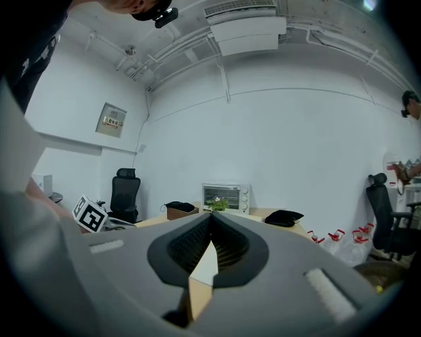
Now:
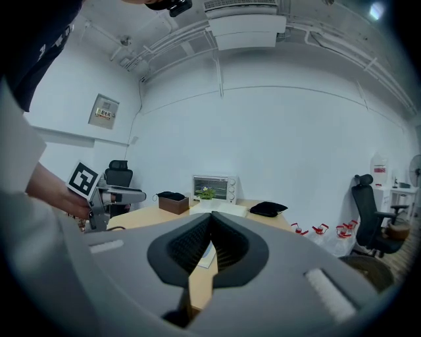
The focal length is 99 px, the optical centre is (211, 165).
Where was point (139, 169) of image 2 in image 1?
[147, 177]
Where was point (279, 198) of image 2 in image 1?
[294, 206]
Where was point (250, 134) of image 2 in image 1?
[260, 139]
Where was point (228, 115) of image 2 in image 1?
[236, 120]
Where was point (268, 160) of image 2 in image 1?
[280, 166]
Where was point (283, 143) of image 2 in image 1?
[295, 147]
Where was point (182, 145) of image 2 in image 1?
[190, 152]
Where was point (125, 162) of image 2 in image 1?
[133, 170]
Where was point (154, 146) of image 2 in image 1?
[162, 154]
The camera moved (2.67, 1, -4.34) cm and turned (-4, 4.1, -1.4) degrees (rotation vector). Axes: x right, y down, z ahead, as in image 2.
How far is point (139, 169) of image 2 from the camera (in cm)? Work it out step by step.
Match in image 1: (147, 177)
Lens distortion: too large to triangulate
Depth by eye ≈ 158.7 cm
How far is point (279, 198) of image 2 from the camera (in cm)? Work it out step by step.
Match in image 1: (294, 206)
Lens distortion: too large to triangulate
Depth by eye ≈ 89.5 cm
